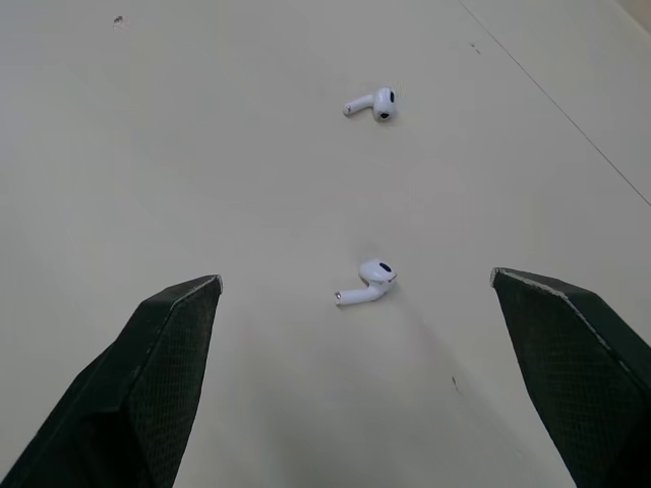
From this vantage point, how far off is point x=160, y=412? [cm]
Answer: 6.5 cm
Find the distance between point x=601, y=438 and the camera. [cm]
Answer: 6.3 cm
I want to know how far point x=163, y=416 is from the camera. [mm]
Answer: 65 mm
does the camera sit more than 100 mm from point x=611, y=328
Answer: Nope
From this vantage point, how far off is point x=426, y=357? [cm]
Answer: 17.9 cm
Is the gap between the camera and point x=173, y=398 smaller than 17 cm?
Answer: Yep
